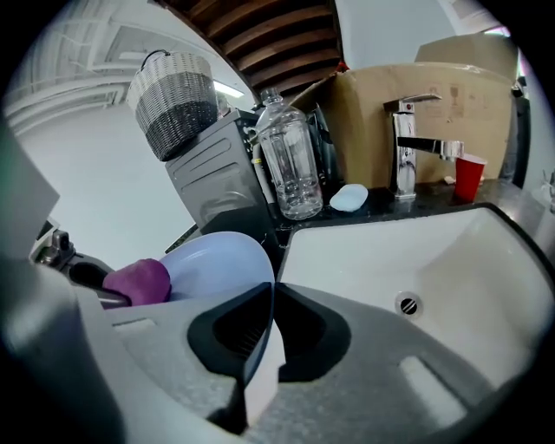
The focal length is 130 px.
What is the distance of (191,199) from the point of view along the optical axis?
2.058 feet

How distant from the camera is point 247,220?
0.315m

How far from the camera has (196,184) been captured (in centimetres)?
55.9

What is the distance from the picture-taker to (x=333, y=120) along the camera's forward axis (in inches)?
12.61

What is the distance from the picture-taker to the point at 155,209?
1.361 metres

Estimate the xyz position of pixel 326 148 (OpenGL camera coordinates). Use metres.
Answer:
(0.474, 0.640, -1.075)

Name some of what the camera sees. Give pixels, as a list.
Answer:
- cloth (138, 282)
- red cup (468, 180)
- wicker basket (177, 100)
- clear bottle (291, 164)
- chrome tap (408, 148)

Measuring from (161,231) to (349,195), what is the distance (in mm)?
2031

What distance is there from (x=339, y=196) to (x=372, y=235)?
9.4 centimetres

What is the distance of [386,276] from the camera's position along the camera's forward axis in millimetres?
118

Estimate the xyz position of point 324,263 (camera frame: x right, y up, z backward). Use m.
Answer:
(0.066, -0.059, -0.163)

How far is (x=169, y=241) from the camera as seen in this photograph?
150.6cm

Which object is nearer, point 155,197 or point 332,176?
point 332,176

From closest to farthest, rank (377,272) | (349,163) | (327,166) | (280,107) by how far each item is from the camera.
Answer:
(377,272) → (280,107) → (349,163) → (327,166)

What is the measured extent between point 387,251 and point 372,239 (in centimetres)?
2.8

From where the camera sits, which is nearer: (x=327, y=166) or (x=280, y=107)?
(x=280, y=107)

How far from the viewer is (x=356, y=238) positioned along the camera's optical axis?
0.179 meters

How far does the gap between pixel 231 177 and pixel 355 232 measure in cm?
45.8
